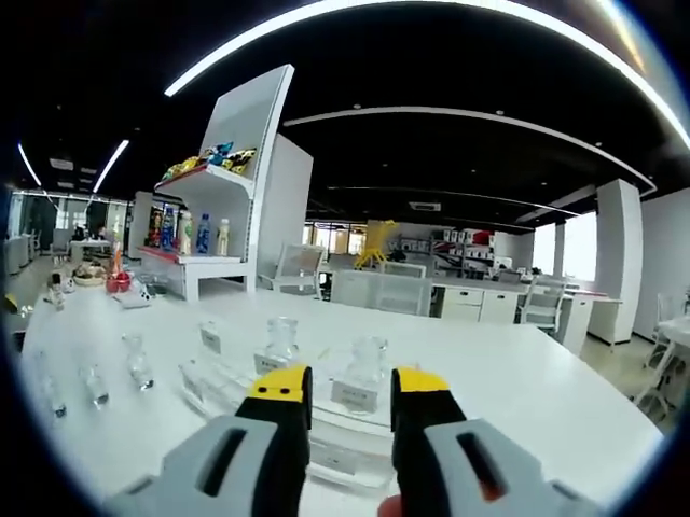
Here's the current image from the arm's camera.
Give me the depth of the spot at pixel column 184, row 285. Somewhere near 68.6cm.
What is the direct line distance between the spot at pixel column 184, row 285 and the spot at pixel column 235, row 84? Just about 259.2cm.
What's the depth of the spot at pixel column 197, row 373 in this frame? It's 24.8cm away.
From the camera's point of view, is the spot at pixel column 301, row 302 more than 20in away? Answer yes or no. yes
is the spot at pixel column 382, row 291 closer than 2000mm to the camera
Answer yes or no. yes
